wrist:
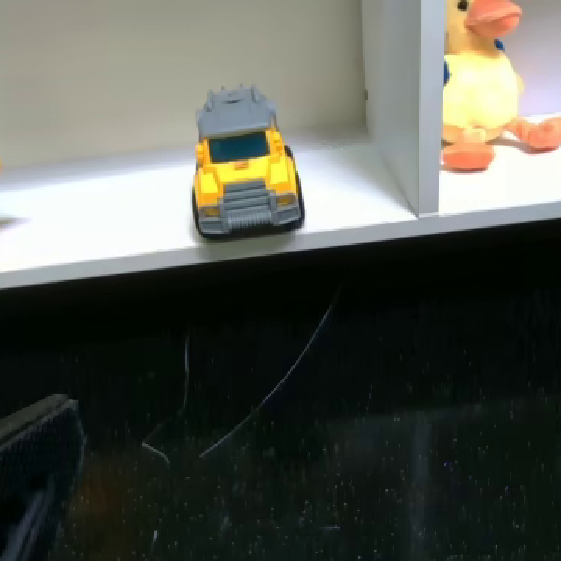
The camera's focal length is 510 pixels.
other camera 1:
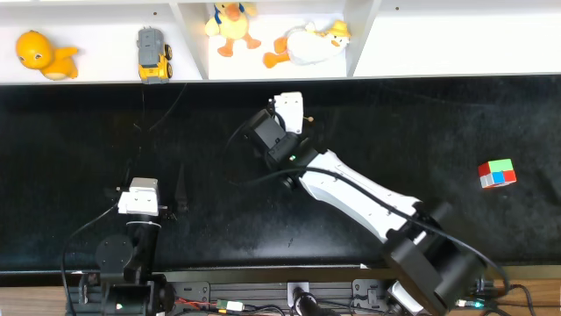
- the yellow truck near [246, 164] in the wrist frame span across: 5.4 cm
